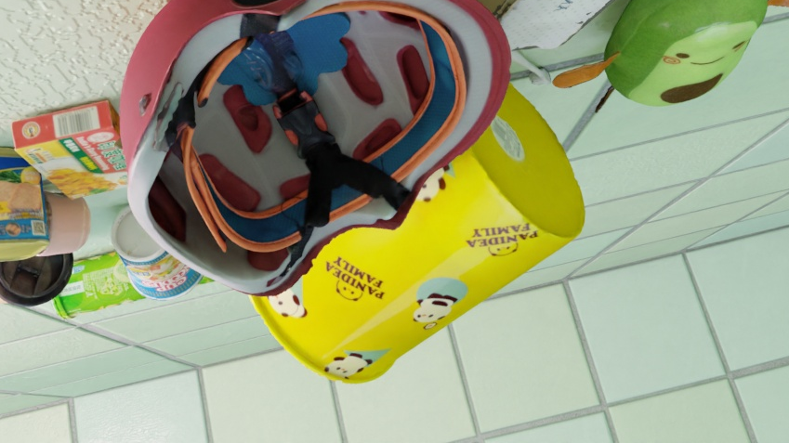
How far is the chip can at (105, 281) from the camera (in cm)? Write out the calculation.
Edges: (53, 304), (132, 284)
Actual span parallel to the image plane ≈ 10.5 cm
Span in the image = √((132 - 53)² + (304 - 284)²) = 81 px
Focal length ≈ 850 px
Distance from the camera = focal length · actual span / span in the image = 850 · 10.5 / 81 = 110.2 cm
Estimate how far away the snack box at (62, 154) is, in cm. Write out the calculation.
Edges: (14, 149), (119, 127)
Actual span parallel to the image plane ≈ 9.1 cm
Span in the image = √((119 - 14)² + (149 - 127)²) = 107 px
Distance from the camera = focal length · actual span / span in the image = 850 · 9.1 / 107 = 72.3 cm
